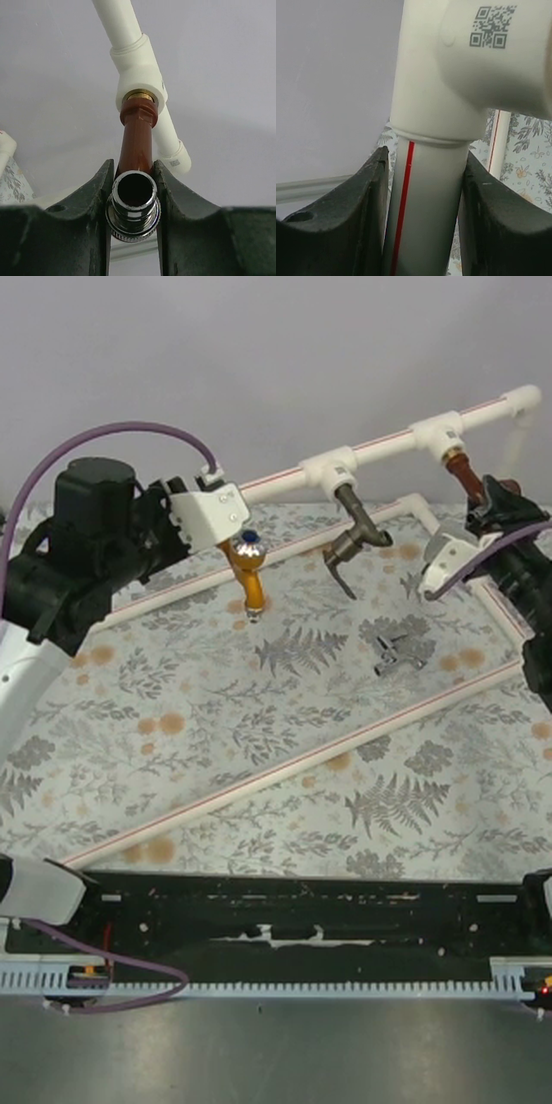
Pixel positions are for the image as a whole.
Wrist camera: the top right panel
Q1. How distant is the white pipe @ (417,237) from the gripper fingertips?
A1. Around 4 centimetres

